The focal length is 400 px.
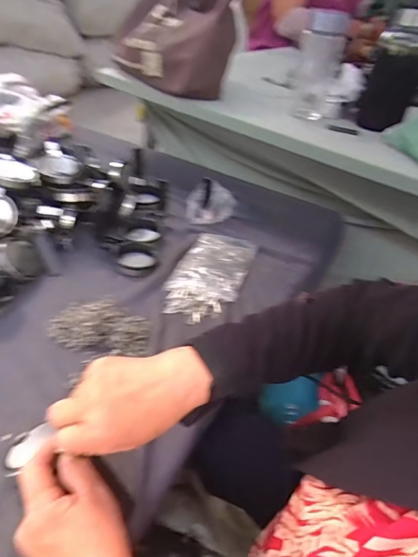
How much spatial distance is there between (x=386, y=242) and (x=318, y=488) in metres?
0.605

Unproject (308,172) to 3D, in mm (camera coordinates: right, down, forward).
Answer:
(195, -207, 771)

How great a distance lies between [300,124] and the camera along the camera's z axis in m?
0.727

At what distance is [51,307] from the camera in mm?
599

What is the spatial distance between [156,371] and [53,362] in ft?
0.734

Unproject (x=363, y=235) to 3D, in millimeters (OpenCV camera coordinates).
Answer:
(325, -91, 830)

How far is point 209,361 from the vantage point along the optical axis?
359mm

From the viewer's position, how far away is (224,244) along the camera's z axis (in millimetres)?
717

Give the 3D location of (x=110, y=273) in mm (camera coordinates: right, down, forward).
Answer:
(-160, -8, 640)

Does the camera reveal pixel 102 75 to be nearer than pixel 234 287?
No

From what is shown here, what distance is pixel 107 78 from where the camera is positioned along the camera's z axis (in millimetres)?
883

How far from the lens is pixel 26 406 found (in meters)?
0.451

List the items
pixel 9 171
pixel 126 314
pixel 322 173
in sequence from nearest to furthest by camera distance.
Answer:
pixel 126 314 → pixel 9 171 → pixel 322 173

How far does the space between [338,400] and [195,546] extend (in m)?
0.368

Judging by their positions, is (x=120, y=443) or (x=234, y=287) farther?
(x=234, y=287)

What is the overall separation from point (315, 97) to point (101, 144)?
0.573 m

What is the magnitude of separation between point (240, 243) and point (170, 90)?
14.55 inches

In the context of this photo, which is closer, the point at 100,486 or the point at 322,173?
the point at 100,486

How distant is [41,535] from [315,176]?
2.286 ft

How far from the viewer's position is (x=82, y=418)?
0.314 meters

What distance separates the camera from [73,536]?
305mm

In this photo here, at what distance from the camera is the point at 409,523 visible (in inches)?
8.73

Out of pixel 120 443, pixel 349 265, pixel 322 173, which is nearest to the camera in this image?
pixel 120 443
